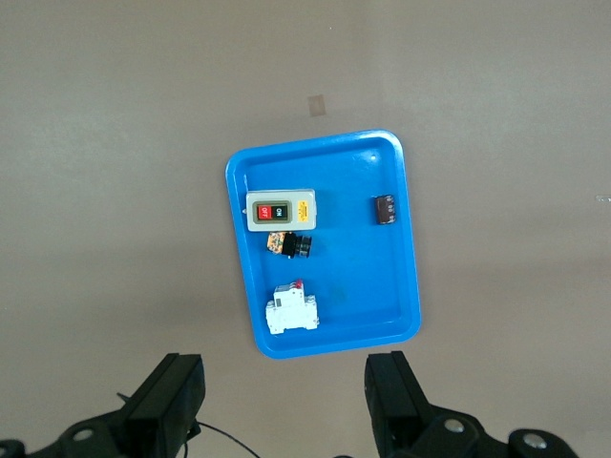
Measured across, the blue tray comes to 0.265 metres.
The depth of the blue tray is 0.605 metres.
